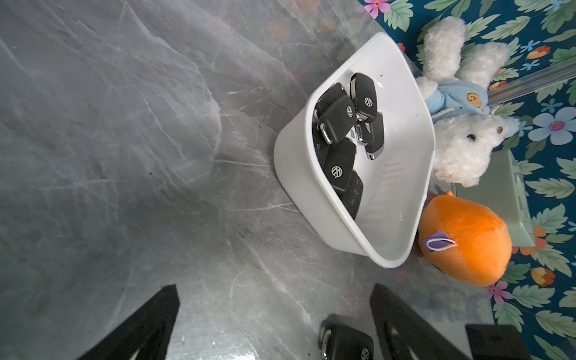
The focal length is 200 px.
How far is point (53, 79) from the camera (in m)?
0.120
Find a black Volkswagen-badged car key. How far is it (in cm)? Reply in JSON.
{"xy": [337, 119], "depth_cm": 21.2}
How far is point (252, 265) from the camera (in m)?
0.169
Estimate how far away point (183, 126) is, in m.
0.157
